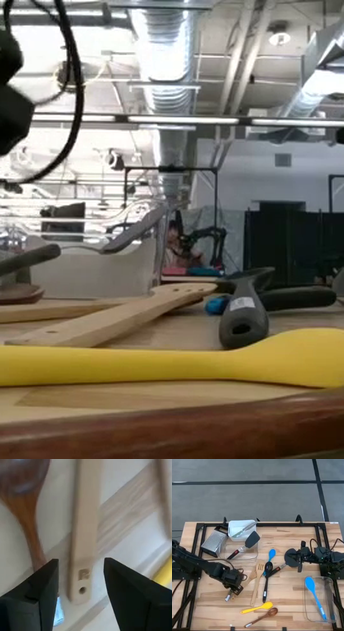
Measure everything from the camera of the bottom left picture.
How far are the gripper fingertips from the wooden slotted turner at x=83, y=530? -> 5.4 cm
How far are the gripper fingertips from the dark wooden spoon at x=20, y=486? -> 6.8 cm
